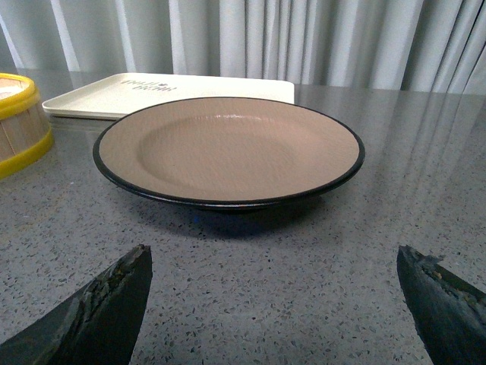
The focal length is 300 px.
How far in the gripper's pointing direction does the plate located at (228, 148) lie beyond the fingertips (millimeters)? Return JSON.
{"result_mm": 207}

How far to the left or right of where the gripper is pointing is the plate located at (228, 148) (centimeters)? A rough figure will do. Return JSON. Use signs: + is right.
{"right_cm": -2}

